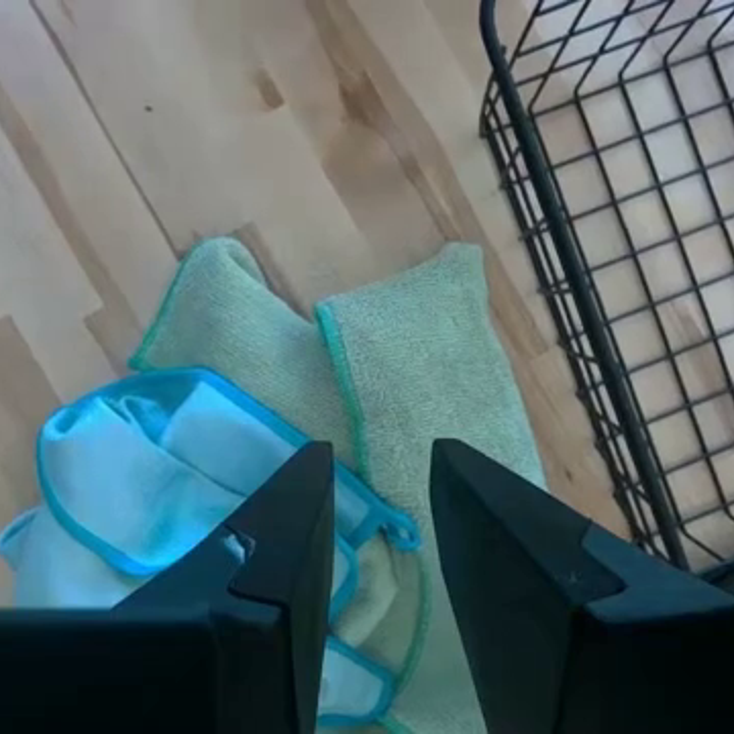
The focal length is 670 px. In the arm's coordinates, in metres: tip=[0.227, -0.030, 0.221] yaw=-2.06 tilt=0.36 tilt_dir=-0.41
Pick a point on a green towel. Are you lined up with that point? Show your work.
Green towel: at (425, 378)
Where the gripper would land: (372, 408)
Error right in the picture ~ 0.023 m
Error up in the picture ~ 0.012 m
Picture right, in the arm's axes = (cos(yaw), sin(yaw)) = (cos(-2.06), sin(-2.06)) = (-0.470, -0.883)
Picture up, in the arm's axes = (-sin(yaw), cos(yaw)) = (0.883, -0.470)
Move = error right * picture right + error up * picture up = 0.023 * (-0.470, -0.883) + 0.012 * (0.883, -0.470) = (0.000, -0.026) m
Target = tip + move = (0.227, -0.030) + (0.000, -0.026) = (0.227, -0.056) m
Distance to move = sqrt(0.000**2 + (-0.026)**2) = 0.026 m
Lined up (within 0.02 m)? 0.026 >= 0.02, so no
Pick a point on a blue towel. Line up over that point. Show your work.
Blue towel: at (160, 474)
Where the gripper would land: (372, 408)
Error right in the picture ~ -0.091 m
Error up in the picture ~ -0.028 m
Picture right, in the arm's axes = (cos(yaw), sin(yaw)) = (cos(-2.06), sin(-2.06)) = (-0.470, -0.883)
Picture up, in the arm's axes = (-sin(yaw), cos(yaw)) = (0.883, -0.470)
Move = error right * picture right + error up * picture up = -0.091 * (-0.470, -0.883) + (-0.028) * (0.883, -0.470) = (0.018, 0.094) m
Target = tip + move = (0.227, -0.030) + (0.018, 0.094) = (0.245, 0.064) m
Distance to move = sqrt(0.018**2 + 0.094**2) = 0.096 m
Already lined up (within 0.02 m)? 0.096 >= 0.02, so no
